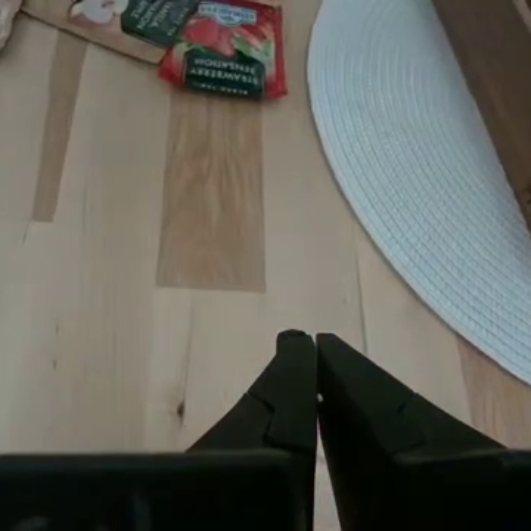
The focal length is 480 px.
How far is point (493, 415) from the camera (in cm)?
20.5
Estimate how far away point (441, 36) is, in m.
0.307
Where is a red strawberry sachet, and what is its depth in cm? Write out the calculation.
Position in the image: (223, 59)
Edges: (179, 39), (283, 53)
Size in pixels = sqrt((283 - 179)^2 + (53 - 39)^2) = 105 px
Real size: about 5.6 cm
Distance = focal length * real size / size in pixels = 480 * 5.6 / 105 = 25.6 cm
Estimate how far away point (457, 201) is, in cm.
25.0
